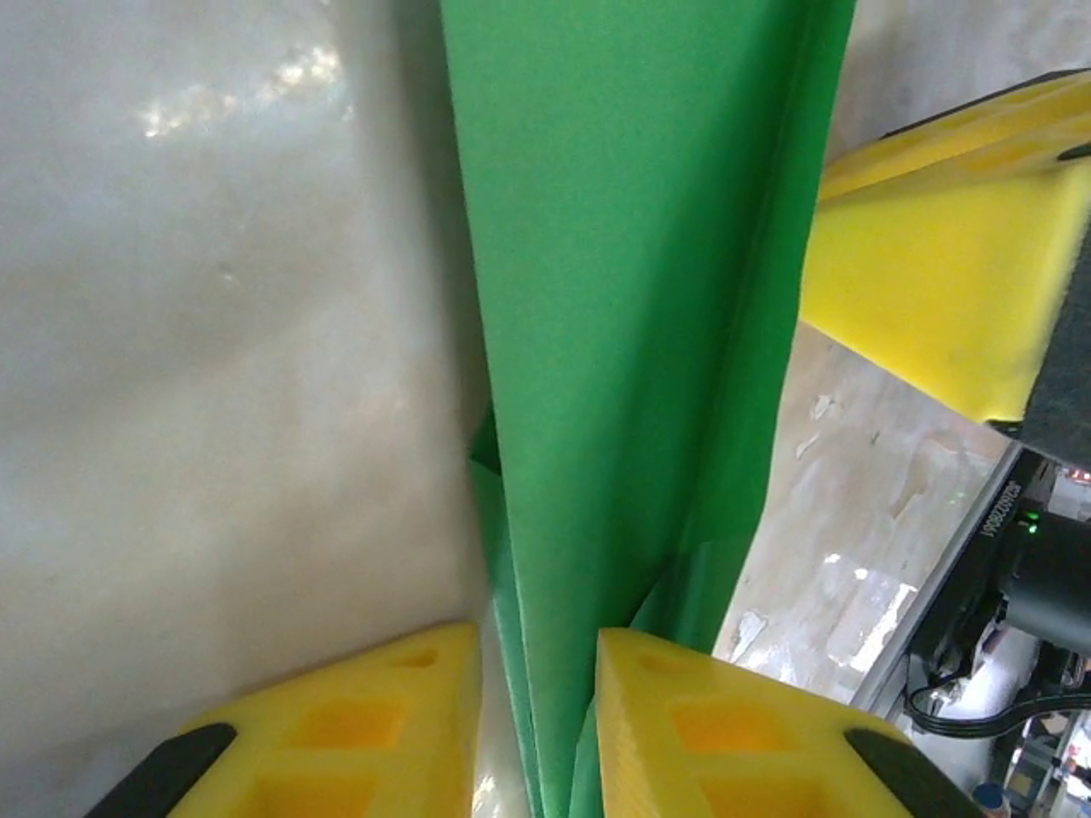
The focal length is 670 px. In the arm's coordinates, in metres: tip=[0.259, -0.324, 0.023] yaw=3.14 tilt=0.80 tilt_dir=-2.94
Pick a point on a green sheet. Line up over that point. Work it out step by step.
Green sheet: pixel (641, 137)
Spot straight below the gripper: (533, 655)
Offset right in the image: about 0.016 m
Offset up in the image: about 0.069 m
Image right, in the arm's axes = (cos(yaw), sin(yaw)) = (cos(3.14), sin(3.14)) = (-1.000, 0.002)
Image up, in the arm's axes = (-sin(yaw), cos(yaw)) = (-0.002, -1.000)
Move = offset right * image right + offset up * image up = 0.016 * (-1.000, 0.002) + 0.069 * (-0.002, -1.000) = (-0.016, -0.069) m
Target = tip + move = (0.259, -0.324) + (-0.016, -0.069) = (0.243, -0.393) m
Distance to move = sqrt((-0.016)^2 + (-0.069)^2) = 0.071 m
Lined up already (within 0.02 m)? 0.071 >= 0.02, so no
